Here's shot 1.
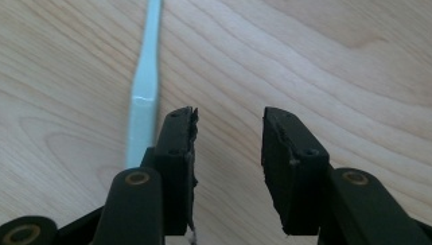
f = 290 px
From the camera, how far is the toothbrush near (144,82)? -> approximately 13.3 centimeters
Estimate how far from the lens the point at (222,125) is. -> approximately 14.1 centimeters
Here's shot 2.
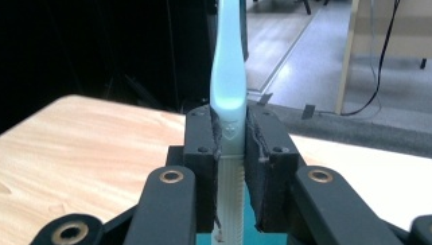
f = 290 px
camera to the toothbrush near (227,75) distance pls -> approximately 9.8 centimeters
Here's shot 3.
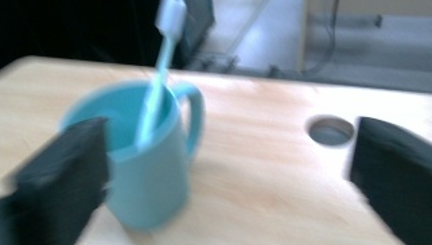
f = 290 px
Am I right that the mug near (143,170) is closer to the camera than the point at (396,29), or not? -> yes
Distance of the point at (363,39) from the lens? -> approximately 174.0 centimeters
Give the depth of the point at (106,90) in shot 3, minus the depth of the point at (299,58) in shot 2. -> -182.7 centimeters
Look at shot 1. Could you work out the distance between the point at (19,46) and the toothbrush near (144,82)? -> approximately 6.2 centimeters
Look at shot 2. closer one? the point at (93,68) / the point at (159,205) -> the point at (159,205)
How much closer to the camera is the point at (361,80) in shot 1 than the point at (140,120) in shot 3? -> 11.7 centimeters
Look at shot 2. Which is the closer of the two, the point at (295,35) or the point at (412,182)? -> the point at (412,182)
